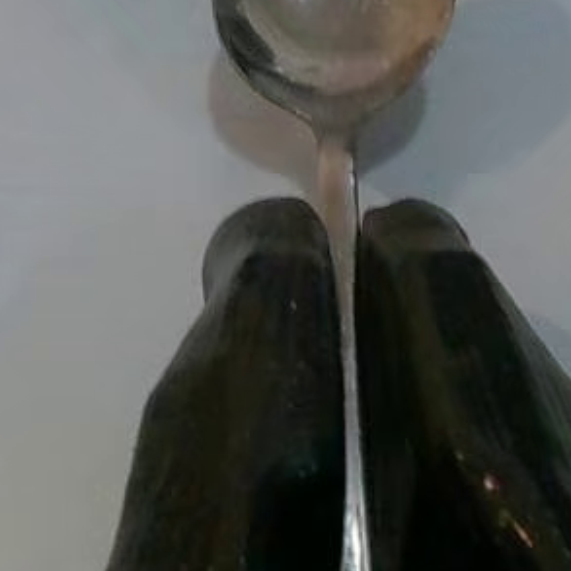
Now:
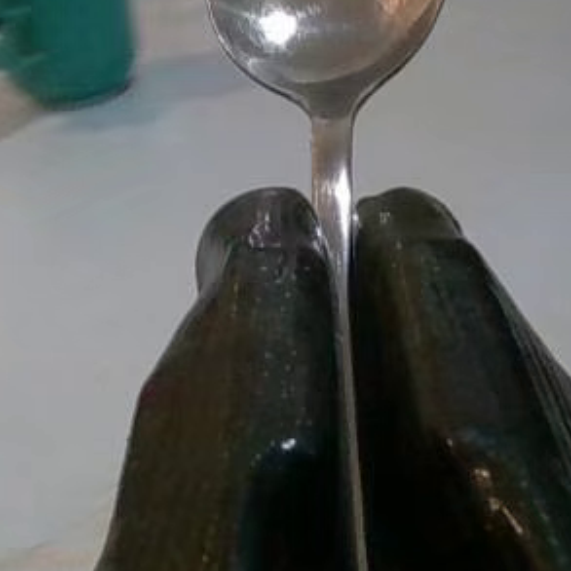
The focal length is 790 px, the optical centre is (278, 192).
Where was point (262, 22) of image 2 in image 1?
moved
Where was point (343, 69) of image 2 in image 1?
moved
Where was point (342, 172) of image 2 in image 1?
moved
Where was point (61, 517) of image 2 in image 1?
out of view
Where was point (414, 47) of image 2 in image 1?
moved
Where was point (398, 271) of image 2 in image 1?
on the gripper
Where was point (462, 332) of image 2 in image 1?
on the gripper
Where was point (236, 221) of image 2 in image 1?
on the gripper
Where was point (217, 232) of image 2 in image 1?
on the gripper
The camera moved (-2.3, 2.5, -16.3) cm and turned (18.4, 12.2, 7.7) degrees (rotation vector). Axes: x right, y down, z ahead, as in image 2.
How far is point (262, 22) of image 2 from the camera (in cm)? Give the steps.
In image 1: it moved, so can't triangulate
Estimated depth ≈ 12.3 cm
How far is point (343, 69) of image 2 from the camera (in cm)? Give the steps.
In image 1: it moved, so can't triangulate
Estimated depth ≈ 11.8 cm
